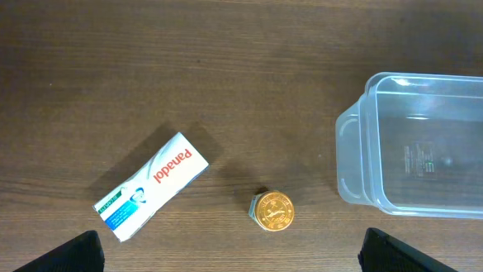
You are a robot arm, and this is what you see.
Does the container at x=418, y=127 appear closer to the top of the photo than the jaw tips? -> yes
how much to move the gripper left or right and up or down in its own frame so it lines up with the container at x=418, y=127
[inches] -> right 9.5 inches / down 2.2 inches
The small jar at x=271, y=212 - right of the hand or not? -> yes
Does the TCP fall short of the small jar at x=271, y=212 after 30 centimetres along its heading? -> no
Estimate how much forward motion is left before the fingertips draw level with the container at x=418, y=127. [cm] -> 25.7 centimetres
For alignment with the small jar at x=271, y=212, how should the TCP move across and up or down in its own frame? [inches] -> right 1.5 inches / down 4.0 inches
